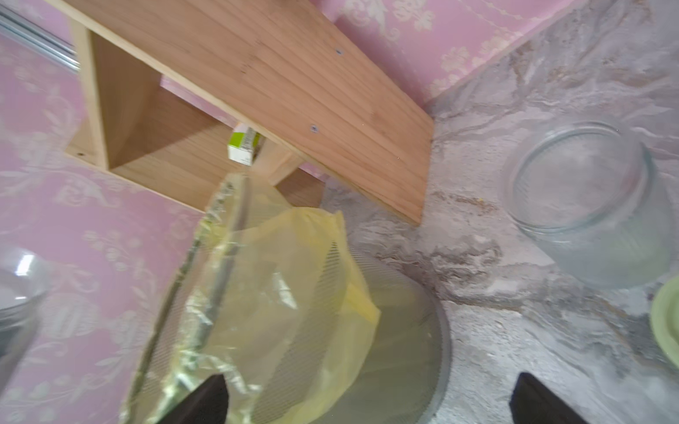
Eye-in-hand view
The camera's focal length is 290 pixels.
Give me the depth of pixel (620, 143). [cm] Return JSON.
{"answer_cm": 16}
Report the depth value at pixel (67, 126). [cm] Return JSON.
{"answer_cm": 70}
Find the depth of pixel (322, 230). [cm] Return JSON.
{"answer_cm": 23}
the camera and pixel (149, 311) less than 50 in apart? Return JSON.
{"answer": true}
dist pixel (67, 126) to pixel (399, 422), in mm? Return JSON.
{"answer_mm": 862}
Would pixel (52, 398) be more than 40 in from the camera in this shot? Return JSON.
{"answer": false}
